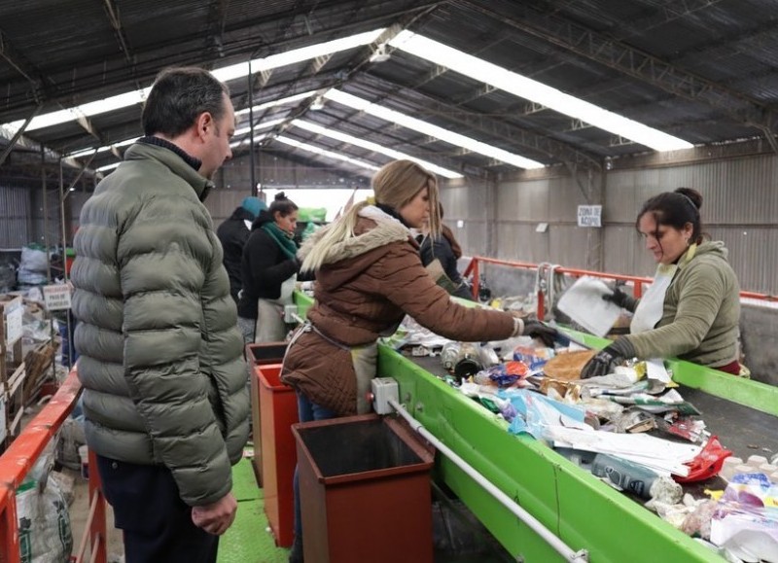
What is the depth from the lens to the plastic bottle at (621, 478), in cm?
132.7
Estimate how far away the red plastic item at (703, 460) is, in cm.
138.6
